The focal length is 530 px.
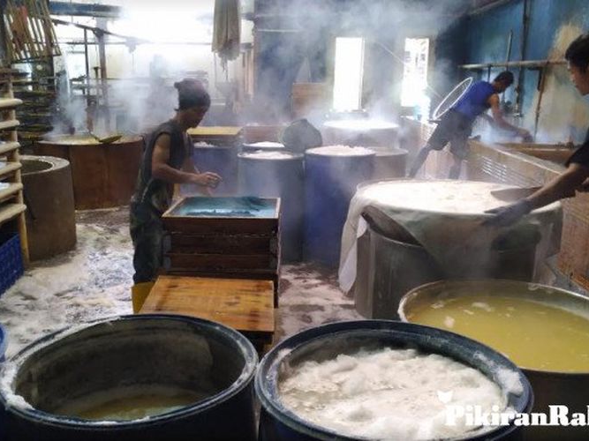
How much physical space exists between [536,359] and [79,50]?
109 feet

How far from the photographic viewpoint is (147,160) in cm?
483

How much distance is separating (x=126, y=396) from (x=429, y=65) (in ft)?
49.6

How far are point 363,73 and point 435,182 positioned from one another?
1105 centimetres

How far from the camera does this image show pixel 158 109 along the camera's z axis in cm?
2218

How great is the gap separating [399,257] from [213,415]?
2521mm

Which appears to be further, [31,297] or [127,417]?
[31,297]

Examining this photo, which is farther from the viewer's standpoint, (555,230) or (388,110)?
(388,110)

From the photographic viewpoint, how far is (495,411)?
5.56 ft

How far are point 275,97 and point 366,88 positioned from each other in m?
2.70

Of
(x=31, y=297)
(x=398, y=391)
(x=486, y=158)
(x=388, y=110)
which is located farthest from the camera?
(x=388, y=110)

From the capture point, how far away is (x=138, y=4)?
2561 cm

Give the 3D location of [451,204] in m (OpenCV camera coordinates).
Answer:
(1.21, -0.13, 4.10)

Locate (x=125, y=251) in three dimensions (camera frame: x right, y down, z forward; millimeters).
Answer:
(-2391, 444, 7490)

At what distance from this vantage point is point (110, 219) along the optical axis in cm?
907

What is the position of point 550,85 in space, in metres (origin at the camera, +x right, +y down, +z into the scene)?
(5.13, -2.72, 10.75)

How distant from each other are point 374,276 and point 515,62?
9.71 m

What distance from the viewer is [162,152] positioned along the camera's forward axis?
15.4 ft

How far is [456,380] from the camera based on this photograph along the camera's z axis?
195 centimetres

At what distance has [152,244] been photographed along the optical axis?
16.1ft

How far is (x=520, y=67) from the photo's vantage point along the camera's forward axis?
11902 millimetres

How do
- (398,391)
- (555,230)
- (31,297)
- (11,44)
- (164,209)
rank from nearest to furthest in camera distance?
(398,391) < (555,230) < (164,209) < (31,297) < (11,44)
